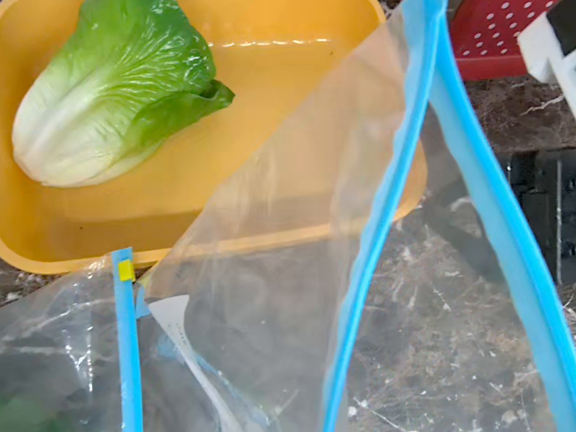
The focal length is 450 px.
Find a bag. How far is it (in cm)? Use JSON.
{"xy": [433, 338], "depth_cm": 42.1}
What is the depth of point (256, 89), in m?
0.47
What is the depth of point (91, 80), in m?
0.35
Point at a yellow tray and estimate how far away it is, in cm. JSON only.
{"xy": [281, 25], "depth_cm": 48.0}
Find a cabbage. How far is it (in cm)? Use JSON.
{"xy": [127, 85], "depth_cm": 35.5}
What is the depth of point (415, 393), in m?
0.40
